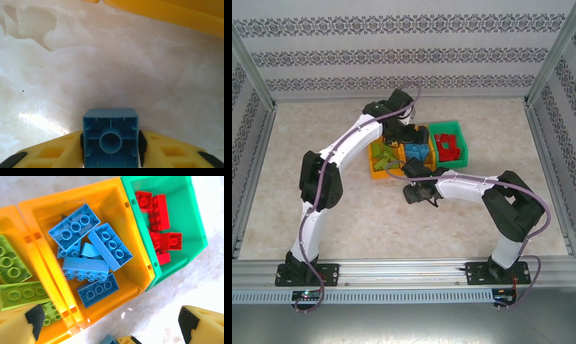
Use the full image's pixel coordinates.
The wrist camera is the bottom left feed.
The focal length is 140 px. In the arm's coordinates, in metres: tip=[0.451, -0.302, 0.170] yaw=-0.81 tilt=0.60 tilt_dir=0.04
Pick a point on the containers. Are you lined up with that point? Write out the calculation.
Containers: pixel (142, 258)
Where the gripper would land if lowered straight down: (75, 280)
Offset right in the image: about 0.077 m
Offset up in the image: about 0.037 m
Image right, in the arm's axes = (cos(yaw), sin(yaw)) = (cos(-0.81), sin(-0.81)) = (0.689, -0.724)
Image up, in the arm's axes = (-sin(yaw), cos(yaw)) = (0.724, 0.689)
Move = offset right * image right + offset up * image up = 0.077 * (0.689, -0.724) + 0.037 * (0.724, 0.689) = (0.080, -0.030) m
Goal = tip + move = (0.451, -0.302) + (0.080, -0.030) = (0.531, -0.332) m
Length of the move = sqrt(0.080^2 + (-0.030)^2) = 0.085 m
Lined up (within 0.02 m)? 0.085 >= 0.02, so no
